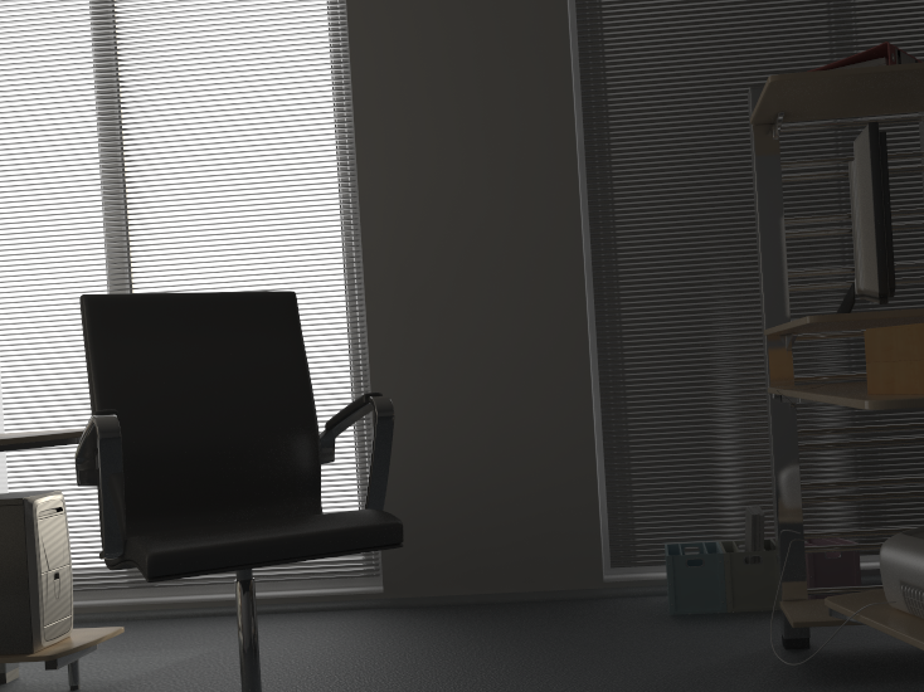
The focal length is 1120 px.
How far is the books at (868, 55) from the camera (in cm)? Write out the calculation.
Edges: (814, 69), (917, 61)
Real size ≈ 26.5 cm
Size in pixels = sqrt((917 - 814)^2 + (69 - 61)^2) = 103 px
Depth = focal length * real size / size in pixels = 1120 * 26.5 / 103 = 288.2 cm
